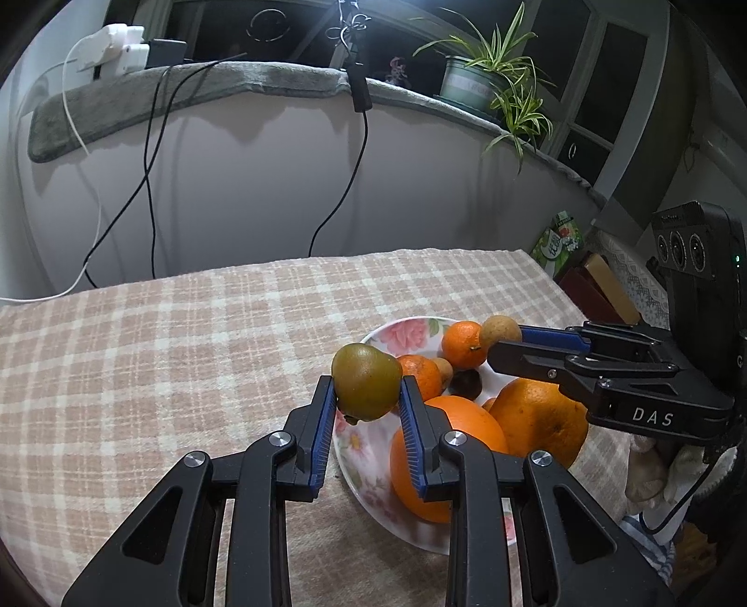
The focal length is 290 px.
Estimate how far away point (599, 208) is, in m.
0.801
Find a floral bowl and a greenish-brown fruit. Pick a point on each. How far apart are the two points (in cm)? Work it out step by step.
Floral bowl: pixel (362, 445), depth ~ 14.9 cm
Greenish-brown fruit: pixel (367, 376), depth ~ 10.7 cm
Difference in the image plane ~ 5.1 cm
Depth difference = 14.9 - 10.7 = 4.2 cm
Total distance = sqrt(difference in the image plane**2 + depth difference**2) = sqrt(5.1**2 + 4.2**2) = 6.6 cm
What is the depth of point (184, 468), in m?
0.058
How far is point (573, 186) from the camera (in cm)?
63.8
